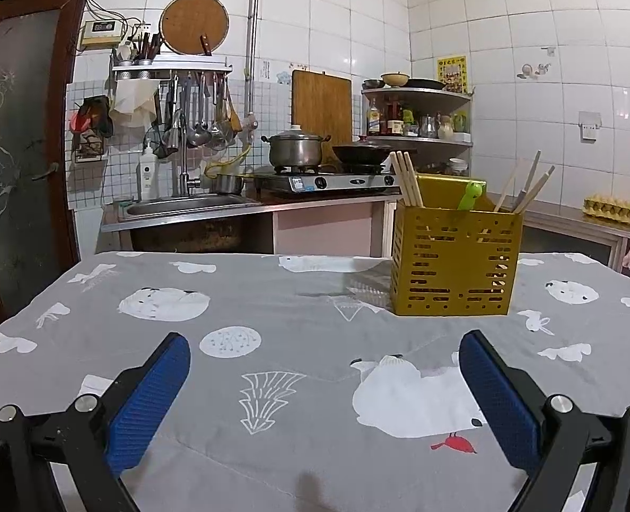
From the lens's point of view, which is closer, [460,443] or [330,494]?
[330,494]

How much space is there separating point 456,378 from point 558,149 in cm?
189.2

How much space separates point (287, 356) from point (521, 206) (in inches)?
12.28

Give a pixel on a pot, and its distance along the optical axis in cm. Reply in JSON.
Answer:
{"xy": [295, 150], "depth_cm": 139.3}

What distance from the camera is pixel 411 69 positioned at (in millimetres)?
2178

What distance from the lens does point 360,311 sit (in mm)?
385

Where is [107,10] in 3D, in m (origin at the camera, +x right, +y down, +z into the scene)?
(-1.016, -1.164, 0.996)

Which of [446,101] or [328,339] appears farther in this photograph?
[446,101]

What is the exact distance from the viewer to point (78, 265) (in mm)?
466

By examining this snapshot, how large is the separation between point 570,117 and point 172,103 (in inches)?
83.67

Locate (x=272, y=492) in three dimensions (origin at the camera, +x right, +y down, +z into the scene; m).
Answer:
(-0.026, 0.139, 0.154)

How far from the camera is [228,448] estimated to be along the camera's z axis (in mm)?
186

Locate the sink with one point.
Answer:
(181, 205)

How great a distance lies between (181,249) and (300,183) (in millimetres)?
530

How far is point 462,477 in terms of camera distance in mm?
156

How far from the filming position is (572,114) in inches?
51.46

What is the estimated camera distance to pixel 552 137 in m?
1.45

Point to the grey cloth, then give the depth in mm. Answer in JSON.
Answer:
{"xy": [300, 442], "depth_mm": 196}

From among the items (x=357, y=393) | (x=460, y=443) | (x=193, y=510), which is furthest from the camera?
(x=357, y=393)

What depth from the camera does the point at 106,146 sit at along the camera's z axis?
48.67 inches
